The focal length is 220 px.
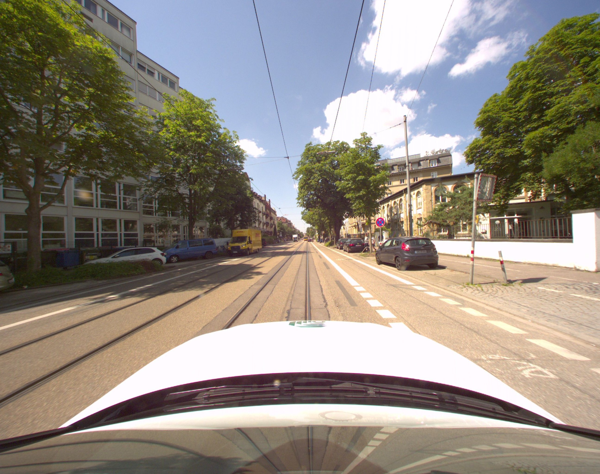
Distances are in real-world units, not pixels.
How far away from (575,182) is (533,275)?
40.3 ft

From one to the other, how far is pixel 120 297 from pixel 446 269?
38.2 ft

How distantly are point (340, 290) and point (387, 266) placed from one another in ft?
19.6

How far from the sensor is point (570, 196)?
16.7 m

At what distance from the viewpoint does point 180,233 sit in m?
32.4

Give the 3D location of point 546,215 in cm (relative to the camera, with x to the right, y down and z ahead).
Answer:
(2282, -185, 2110)

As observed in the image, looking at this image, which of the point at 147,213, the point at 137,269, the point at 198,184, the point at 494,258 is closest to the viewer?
the point at 494,258

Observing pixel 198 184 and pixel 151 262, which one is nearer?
pixel 151 262

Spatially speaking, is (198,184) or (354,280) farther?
(198,184)

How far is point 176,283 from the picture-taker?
8.52 metres

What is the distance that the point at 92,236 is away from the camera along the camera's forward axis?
2070 centimetres

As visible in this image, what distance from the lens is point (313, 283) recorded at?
7.39 meters

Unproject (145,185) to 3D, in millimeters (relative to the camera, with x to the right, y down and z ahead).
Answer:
(-16478, -5161, 23286)

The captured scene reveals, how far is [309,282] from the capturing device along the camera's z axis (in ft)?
25.0

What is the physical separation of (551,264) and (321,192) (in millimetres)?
27917

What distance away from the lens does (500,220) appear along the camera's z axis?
22875 mm

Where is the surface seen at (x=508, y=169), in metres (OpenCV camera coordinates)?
(18.51, -5.86, 20.30)

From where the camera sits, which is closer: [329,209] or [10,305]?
[10,305]

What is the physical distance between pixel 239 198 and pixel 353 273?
3349 cm

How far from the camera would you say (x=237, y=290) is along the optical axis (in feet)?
22.2

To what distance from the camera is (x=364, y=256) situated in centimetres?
1639

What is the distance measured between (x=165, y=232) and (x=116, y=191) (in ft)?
20.9

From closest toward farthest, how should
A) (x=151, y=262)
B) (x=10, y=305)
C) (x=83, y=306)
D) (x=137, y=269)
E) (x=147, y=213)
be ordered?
(x=83, y=306) < (x=10, y=305) < (x=137, y=269) < (x=151, y=262) < (x=147, y=213)
